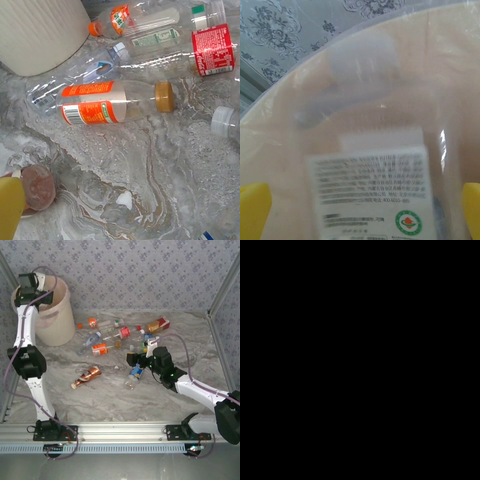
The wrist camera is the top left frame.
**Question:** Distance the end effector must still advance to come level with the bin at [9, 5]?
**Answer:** Roughly 0.338 meters.

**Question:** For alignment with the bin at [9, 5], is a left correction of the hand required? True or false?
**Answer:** True.

